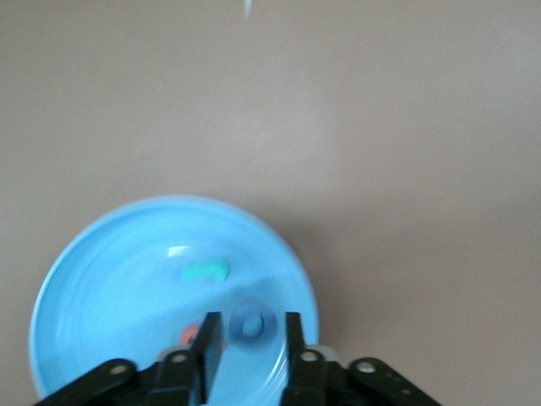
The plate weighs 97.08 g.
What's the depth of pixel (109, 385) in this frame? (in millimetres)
About 101 millimetres
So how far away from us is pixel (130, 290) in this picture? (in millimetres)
About 242 millimetres
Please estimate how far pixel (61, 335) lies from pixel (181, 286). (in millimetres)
About 88 millimetres
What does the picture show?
A black robot gripper is held over a round blue dish with a few small coloured items in it, on a plain beige-grey surface.
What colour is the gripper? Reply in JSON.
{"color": "black"}
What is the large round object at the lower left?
It is a blue plate or shallow bowl.
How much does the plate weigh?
97.08 g
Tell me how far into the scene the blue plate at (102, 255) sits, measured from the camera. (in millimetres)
About 235 millimetres
